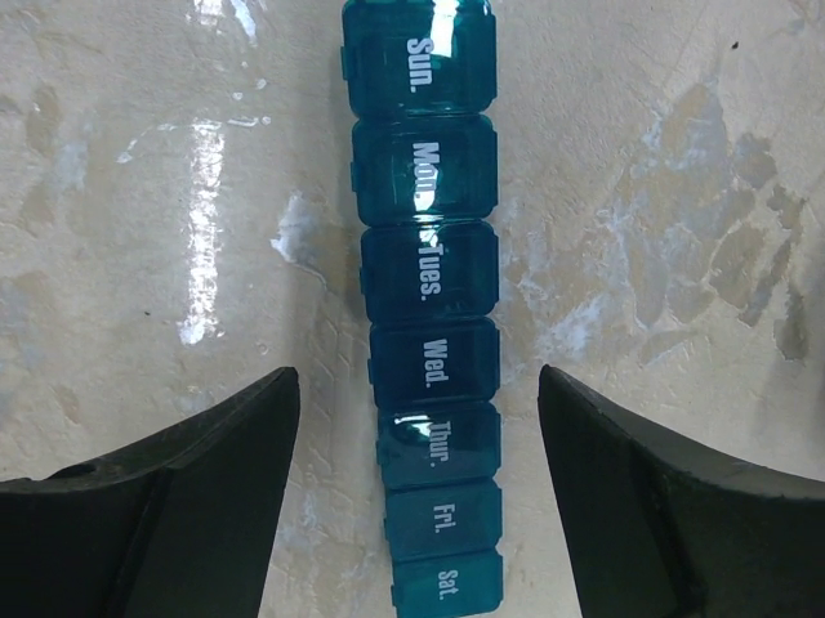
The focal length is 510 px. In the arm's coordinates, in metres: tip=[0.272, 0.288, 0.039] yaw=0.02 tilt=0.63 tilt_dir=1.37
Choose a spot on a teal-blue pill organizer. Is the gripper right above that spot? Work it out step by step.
Teal-blue pill organizer: pixel (417, 57)
Where the gripper would land: (415, 370)
Error right in the picture ≈ 0.001 m
Error up in the picture ≈ 0.087 m
Picture right, in the arm's axes = (cos(yaw), sin(yaw)) = (cos(0.02), sin(0.02)) = (1.000, 0.020)
Picture up, in the arm's axes = (-sin(yaw), cos(yaw)) = (-0.020, 1.000)
Move = error right × picture right + error up × picture up = 0.001 × (1.000, 0.020) + 0.087 × (-0.020, 1.000) = (-0.001, 0.087) m
Goal = tip + move = (0.272, 0.288) + (-0.001, 0.087) = (0.271, 0.375) m
Distance to move = √((-0.001)² + 0.087²) = 0.087 m
Lined up (within 0.02 m)? 0.087 ≥ 0.02, so no
